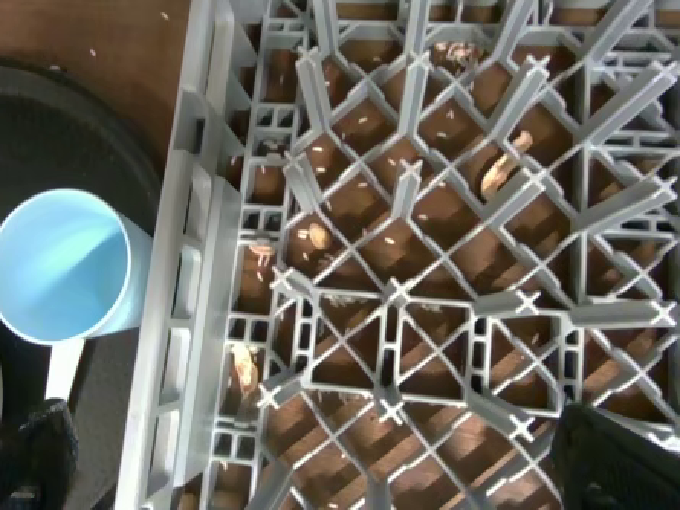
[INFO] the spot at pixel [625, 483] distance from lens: 7.7cm.
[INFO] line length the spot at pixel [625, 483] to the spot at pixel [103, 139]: 34.6cm.
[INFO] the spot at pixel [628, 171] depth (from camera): 29.5cm.
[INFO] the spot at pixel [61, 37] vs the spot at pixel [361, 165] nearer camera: The spot at pixel [361, 165].
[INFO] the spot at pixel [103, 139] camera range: 33.1cm.
